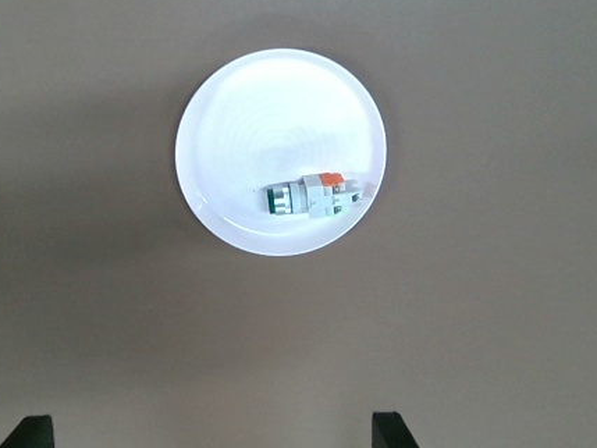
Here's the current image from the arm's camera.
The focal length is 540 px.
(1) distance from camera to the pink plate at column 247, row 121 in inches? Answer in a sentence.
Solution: The pink plate at column 247, row 121 sits 18.5 inches from the camera.
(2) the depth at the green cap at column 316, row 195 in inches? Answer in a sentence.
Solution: As far as I can tell, the green cap at column 316, row 195 is 18.4 inches from the camera.
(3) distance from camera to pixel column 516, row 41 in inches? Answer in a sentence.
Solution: The picture puts pixel column 516, row 41 at a depth of 18.6 inches.
